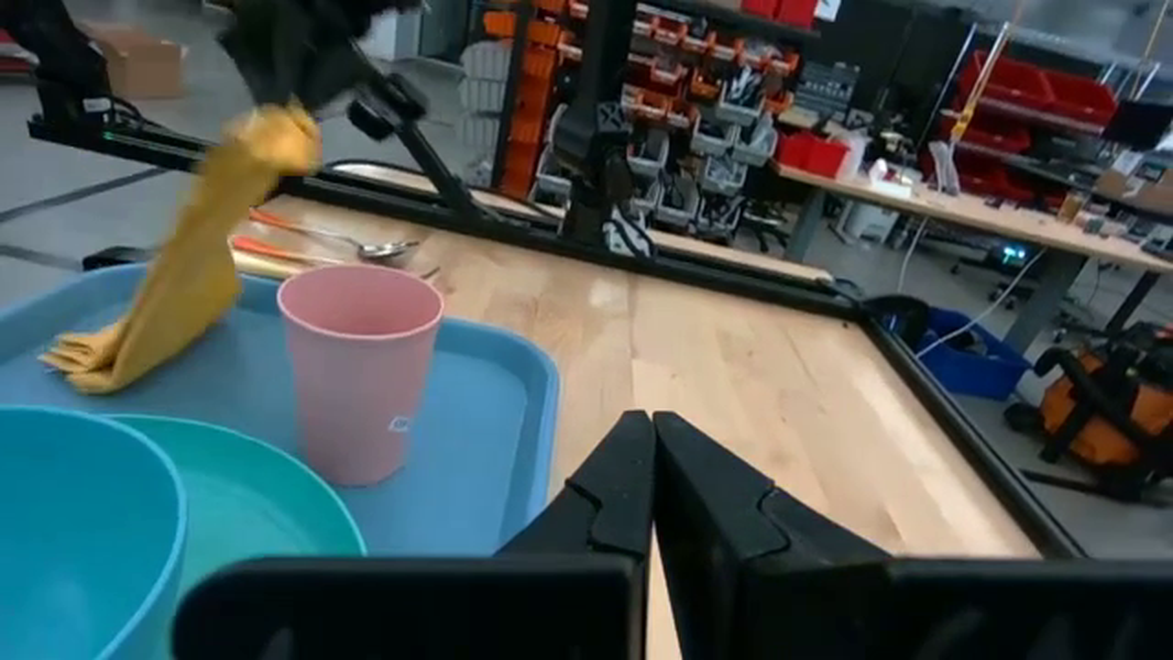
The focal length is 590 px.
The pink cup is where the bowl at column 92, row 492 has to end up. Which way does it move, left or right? right
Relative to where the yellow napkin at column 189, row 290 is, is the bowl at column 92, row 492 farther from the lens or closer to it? closer
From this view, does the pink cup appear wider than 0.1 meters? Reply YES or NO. NO
